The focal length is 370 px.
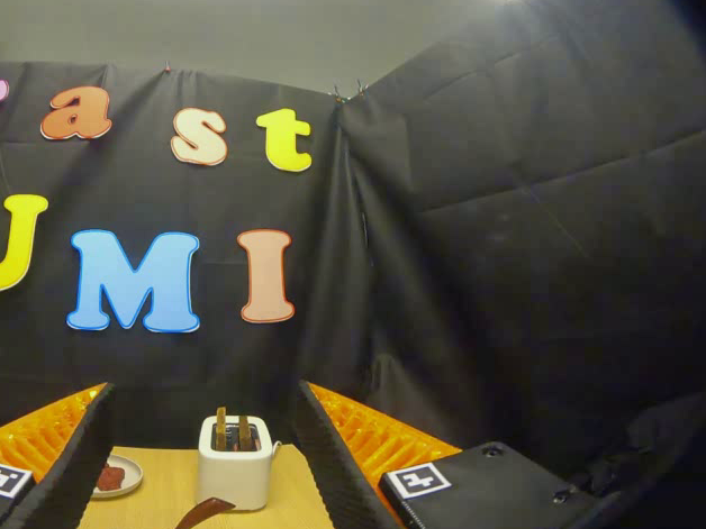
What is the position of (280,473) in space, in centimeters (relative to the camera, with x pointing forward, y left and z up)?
(65.6, 10.1, -51.3)

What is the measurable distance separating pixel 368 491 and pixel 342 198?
4.035ft

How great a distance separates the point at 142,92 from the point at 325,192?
2.528 feet

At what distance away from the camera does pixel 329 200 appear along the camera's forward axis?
124.9 cm

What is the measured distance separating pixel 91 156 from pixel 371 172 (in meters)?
0.929

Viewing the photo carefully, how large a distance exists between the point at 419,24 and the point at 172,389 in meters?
2.991

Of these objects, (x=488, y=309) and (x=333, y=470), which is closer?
(x=333, y=470)

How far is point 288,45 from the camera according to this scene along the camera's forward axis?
239.3 centimetres

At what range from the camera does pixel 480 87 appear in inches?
34.22

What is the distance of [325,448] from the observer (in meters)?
0.112

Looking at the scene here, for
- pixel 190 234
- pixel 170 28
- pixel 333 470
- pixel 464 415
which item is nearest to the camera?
pixel 333 470

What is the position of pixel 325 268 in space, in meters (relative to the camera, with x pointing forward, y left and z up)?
(1.165, 0.088, -0.016)

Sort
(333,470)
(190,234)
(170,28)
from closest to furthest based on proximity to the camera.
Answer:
(333,470) < (190,234) < (170,28)

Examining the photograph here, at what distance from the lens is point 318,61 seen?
2.624m

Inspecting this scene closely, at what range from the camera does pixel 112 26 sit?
1789 millimetres

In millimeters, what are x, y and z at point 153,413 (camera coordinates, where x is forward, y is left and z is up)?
(807, 497, -487)

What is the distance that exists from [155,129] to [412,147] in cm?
83.0

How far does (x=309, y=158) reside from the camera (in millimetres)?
1270

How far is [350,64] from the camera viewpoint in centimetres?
267.7

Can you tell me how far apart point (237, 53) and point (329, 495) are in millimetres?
3215

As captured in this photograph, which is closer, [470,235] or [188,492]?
[188,492]

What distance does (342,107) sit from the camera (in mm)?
1412

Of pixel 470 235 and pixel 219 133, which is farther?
pixel 219 133
